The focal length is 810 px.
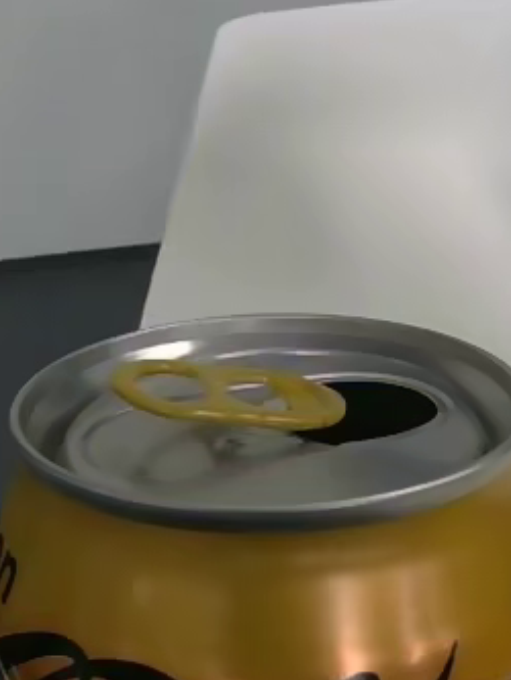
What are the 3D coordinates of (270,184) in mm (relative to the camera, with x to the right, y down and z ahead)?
(11, -107, 574)

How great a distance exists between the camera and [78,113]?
1774mm

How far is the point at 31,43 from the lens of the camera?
166.6 centimetres

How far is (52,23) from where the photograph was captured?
1.637 metres

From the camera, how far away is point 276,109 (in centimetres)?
67.5

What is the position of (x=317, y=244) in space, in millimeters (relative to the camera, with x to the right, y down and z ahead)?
(38, -57, 498)

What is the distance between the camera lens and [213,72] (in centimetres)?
77.1

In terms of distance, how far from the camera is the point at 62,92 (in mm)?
1739

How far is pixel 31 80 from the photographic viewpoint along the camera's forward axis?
67.78 inches

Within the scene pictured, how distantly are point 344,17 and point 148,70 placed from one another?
95.2 cm

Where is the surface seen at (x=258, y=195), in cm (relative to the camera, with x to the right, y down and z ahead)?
(0.3, -9.8, 56.3)

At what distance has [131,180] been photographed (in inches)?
74.51

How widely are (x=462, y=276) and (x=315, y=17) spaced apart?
19.54 inches

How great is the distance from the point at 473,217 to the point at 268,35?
1.376 feet

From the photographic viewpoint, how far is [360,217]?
1.689 feet
